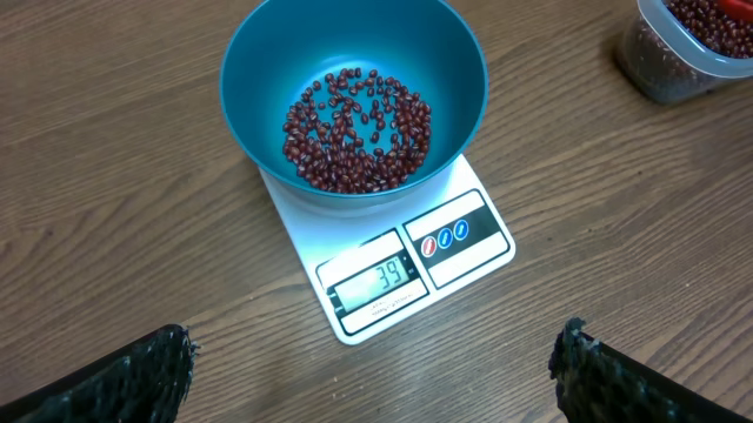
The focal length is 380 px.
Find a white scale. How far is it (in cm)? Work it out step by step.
Location: (391, 256)
Edges: (302, 261), (474, 175)
Span in pixels = √((474 - 302)² + (261 - 175)²) = 192 px
Real span ≈ 15.1 cm
Depth = focal length · real span / span in pixels = 380 · 15.1 / 192 = 29.9 cm
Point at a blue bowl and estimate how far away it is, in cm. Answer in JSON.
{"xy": [301, 39], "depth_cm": 29.0}
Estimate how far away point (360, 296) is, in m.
0.279
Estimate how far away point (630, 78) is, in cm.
37.0
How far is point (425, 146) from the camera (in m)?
0.294
